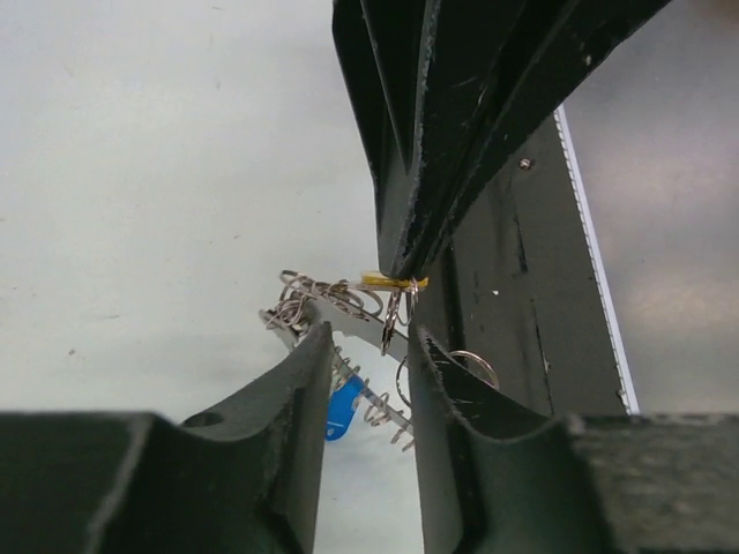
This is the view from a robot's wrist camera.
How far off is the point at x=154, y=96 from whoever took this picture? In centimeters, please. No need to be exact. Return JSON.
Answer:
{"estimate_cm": 41}
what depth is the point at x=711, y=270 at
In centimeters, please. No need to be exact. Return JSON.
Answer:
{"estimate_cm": 39}
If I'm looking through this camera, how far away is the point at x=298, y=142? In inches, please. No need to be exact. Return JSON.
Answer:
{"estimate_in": 16}
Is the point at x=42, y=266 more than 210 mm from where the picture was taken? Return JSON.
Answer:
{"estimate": true}
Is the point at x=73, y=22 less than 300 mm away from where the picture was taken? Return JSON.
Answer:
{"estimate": false}
